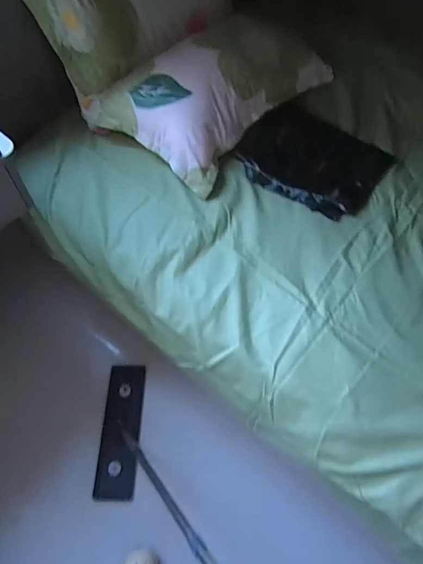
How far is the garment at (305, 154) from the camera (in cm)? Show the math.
Endpoints: (247, 128), (372, 194)
True size: about 39.5 cm
Apparent size = sqrt((372 - 247)^2 + (194 - 128)^2) = 141 px
Focal length: about 380 px
Distance from the camera = focal length * true size / apparent size = 380 * 39.5 / 141 = 106.5 cm
